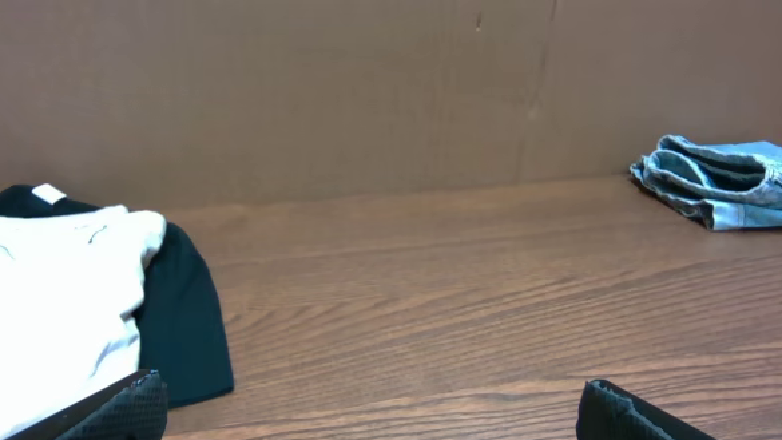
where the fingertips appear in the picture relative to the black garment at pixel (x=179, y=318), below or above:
below
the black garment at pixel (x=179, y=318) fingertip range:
32 centimeters
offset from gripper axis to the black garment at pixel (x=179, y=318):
left by 16 centimeters and down by 15 centimeters
